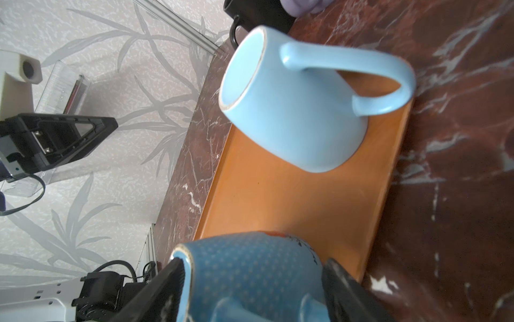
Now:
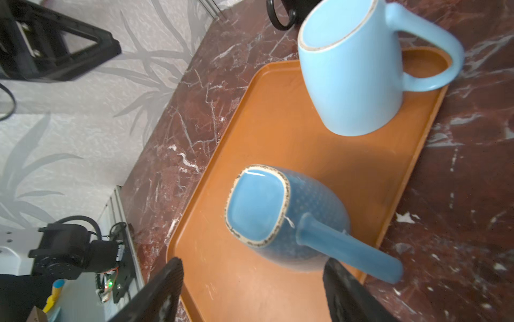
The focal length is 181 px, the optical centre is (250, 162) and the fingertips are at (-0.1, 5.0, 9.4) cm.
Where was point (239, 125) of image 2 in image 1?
[227, 163]
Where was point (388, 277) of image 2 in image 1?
out of view
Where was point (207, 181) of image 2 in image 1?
[205, 223]
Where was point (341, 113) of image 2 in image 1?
[296, 153]
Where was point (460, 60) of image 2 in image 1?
[409, 77]
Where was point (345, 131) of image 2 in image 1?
[311, 167]
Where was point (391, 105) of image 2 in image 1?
[351, 134]
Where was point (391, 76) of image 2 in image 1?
[334, 106]
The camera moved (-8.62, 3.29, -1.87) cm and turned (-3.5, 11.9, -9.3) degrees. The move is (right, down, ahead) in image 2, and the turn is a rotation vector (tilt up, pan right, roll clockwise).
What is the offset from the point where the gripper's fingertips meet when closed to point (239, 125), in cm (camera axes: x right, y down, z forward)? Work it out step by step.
Same point in image 1: (227, 163)
Lens distortion: small
Without the rotation = (227, 163) rotated by (3.5, -11.9, 9.3) degrees = (188, 145)
Shift in x = 188 − 239 = -51 px
Pixels from centre = 188 − 250 = -62 px
Depth = (focal length × move right − pixels from centre × move ahead) / shift = (181 × (-8.62) − (-62) × (-1.87)) / (-51) = (-1560.22 − 115.94) / (-51) = -1676.16 / (-51) = 32.9 cm
Right of the camera ≈ -2.0 cm
Down from the camera ≈ -6.2 cm
From the fingertips = (right, down, depth) − fingertips = (-2.0, -6.2, 32.9) − (-0.1, 5.0, 9.4) = (-1.9, -11.2, 23.5) cm
Between the fingers? no
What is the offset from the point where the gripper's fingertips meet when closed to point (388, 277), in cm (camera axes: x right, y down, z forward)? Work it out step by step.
Same point in image 1: out of view, so can't triangulate
Depth ≈ 11.3 cm
Right of the camera ≈ 8.7 cm
Down from the camera ≈ 6.7 cm
From the fingertips = (right, down, depth) − fingertips = (8.7, 6.7, 11.3) − (-0.1, 5.0, 9.4) = (8.8, 1.7, 1.9) cm
Between the fingers? no
